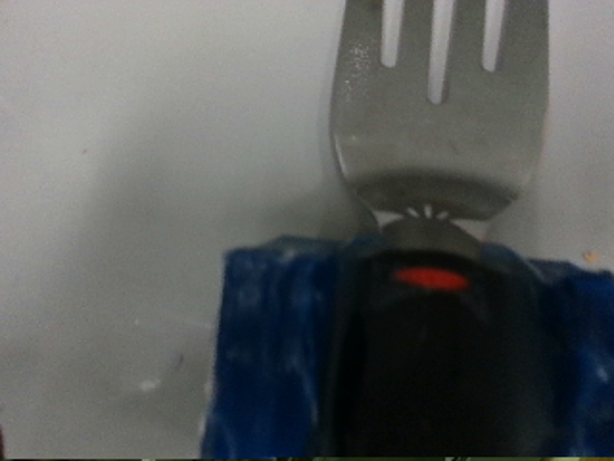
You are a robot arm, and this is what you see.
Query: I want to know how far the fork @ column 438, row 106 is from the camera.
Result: 116 millimetres
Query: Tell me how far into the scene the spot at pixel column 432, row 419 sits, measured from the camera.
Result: 63 millimetres
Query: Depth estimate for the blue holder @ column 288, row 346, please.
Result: 64 millimetres
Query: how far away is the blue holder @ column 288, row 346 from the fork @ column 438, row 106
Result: 69 millimetres
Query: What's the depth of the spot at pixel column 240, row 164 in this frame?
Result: 122 millimetres
